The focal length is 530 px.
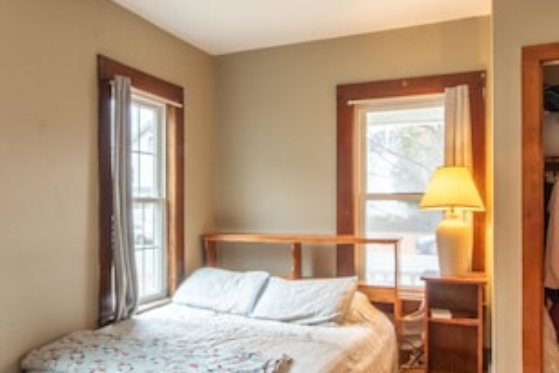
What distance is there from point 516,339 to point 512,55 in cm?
158

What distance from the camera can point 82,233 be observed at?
9.74 ft

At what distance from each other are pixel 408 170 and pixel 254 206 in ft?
4.10

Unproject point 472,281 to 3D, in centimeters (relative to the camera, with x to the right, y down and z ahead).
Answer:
(117, 59, 345)

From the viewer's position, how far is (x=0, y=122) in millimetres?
2433

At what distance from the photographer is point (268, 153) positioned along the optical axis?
14.6ft

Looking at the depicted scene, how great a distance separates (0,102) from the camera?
8.00 feet

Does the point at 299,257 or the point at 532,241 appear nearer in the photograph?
the point at 532,241

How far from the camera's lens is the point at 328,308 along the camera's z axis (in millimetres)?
3355

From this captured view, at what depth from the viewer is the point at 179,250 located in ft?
13.1

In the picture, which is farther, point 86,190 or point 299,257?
point 299,257

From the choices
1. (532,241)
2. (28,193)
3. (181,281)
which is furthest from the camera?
(181,281)

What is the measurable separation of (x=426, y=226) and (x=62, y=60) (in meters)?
2.76

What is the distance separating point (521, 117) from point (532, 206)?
0.50 m

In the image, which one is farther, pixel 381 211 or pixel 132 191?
pixel 381 211

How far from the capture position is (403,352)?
3.97m

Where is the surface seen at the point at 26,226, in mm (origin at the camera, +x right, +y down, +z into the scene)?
(-1302, 206, 2563)

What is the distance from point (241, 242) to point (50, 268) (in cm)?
196

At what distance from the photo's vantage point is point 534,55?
3145 millimetres

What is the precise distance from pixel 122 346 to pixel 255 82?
8.50 feet

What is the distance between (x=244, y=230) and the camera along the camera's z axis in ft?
14.7

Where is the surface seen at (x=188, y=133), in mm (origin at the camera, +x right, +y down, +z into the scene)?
(-741, -415, 4176)

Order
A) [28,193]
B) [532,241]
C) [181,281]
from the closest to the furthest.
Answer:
[28,193] → [532,241] → [181,281]
